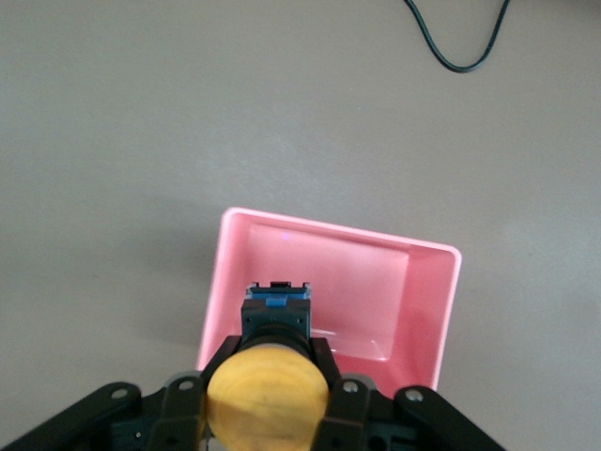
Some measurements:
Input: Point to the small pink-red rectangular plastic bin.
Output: (427, 311)
